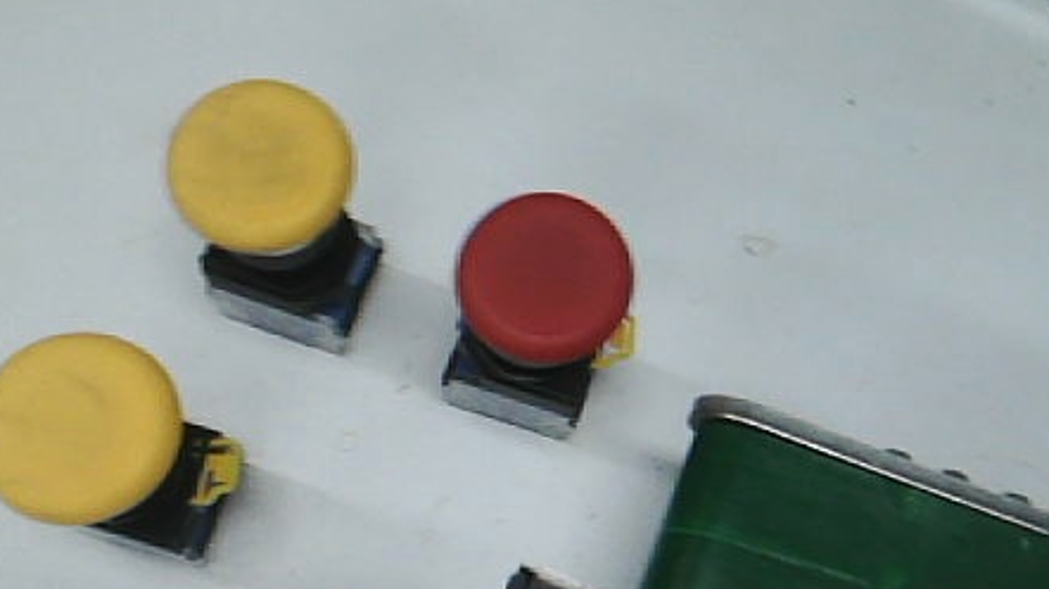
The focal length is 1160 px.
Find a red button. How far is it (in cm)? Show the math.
Location: (544, 267)
Opposite edges: (456, 279), (632, 279)
Size in pixels = 632 − 456 = 176 px
Actual size ≈ 3.7 cm
Depth = focal length × actual size / size in pixels = 1160 × 3.7 / 176 = 24.4 cm
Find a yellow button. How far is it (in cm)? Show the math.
Location: (79, 416)
Opposite edges: (77, 333), (77, 523)
Size in pixels = 523 − 333 = 190 px
Actual size ≈ 3.7 cm
Depth = focal length × actual size / size in pixels = 1160 × 3.7 / 190 = 22.6 cm
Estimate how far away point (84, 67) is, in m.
0.321
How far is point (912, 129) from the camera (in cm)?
35.0
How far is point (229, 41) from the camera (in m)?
0.328
